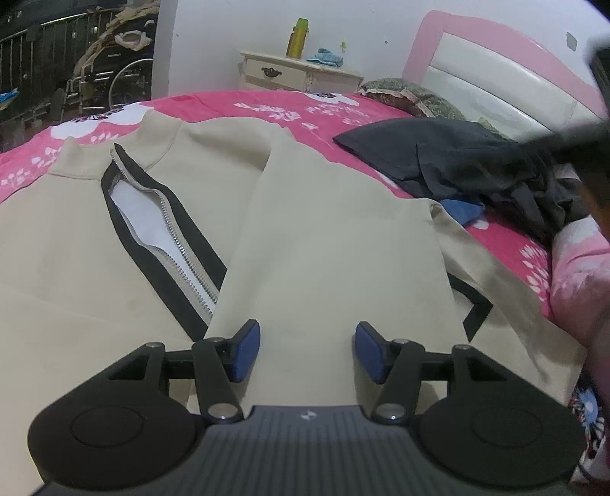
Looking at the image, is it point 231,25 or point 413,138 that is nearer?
point 413,138

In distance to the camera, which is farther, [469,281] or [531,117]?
[531,117]

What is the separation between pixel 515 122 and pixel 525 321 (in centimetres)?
103.4

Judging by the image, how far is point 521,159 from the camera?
33.4cm

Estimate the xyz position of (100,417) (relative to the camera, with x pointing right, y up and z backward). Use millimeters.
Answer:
(-49, -37, -47)

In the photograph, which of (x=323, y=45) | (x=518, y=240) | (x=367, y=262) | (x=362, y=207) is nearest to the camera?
(x=367, y=262)

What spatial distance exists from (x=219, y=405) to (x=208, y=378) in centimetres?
1.3

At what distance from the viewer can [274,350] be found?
0.151 m

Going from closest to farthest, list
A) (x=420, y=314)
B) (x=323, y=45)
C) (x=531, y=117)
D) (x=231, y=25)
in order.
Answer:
(x=420, y=314), (x=531, y=117), (x=231, y=25), (x=323, y=45)

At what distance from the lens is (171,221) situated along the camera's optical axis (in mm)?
211

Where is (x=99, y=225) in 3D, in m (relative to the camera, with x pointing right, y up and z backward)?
(-0.168, 0.030, -0.184)

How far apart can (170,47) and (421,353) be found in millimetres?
1627

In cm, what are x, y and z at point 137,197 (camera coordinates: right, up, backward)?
(-15.6, 6.0, -22.4)

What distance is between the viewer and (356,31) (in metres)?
1.135

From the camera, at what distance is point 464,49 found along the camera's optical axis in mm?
801

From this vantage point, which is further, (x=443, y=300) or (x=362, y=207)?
(x=362, y=207)

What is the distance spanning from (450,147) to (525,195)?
14.4 centimetres

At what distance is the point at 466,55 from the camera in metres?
0.810

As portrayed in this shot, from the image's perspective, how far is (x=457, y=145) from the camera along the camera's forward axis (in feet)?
1.219

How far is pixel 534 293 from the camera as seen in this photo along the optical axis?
23.5 cm

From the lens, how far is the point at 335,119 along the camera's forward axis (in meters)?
0.559

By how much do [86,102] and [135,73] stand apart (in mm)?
398

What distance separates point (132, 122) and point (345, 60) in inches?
53.75
